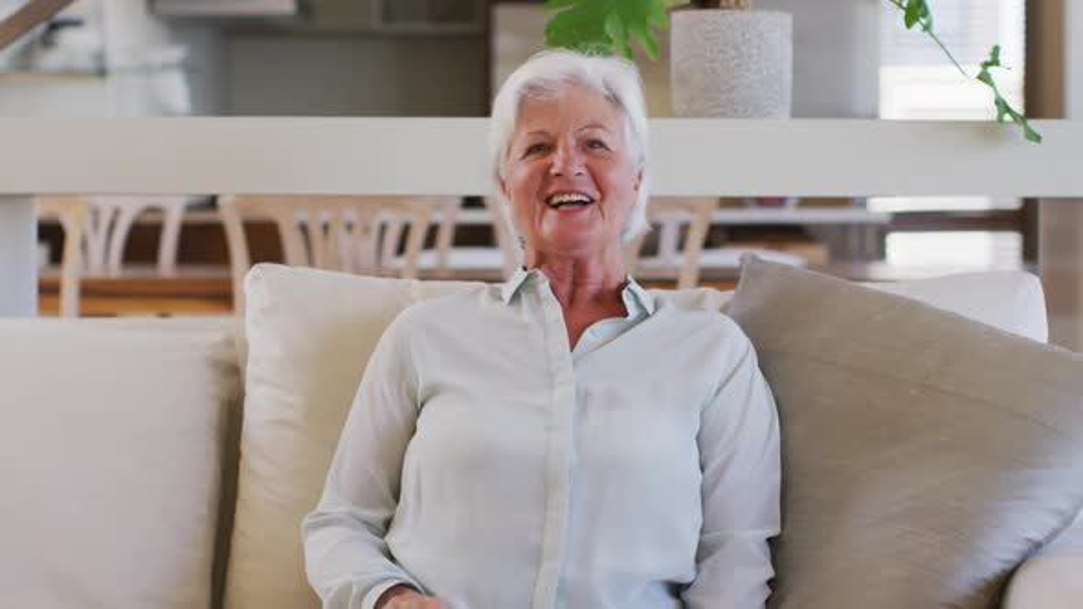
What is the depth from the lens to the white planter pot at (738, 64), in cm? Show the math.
Opposite edges: (669, 64), (792, 64)
Real size parallel to the image plane ≈ 19.2 cm
Size in the image = 792 - 669 = 123 px
Focal length ≈ 1400 px
Distance from the camera = focal length × real size / size in the image = 1400 × 19.2 / 123 = 218.5 cm
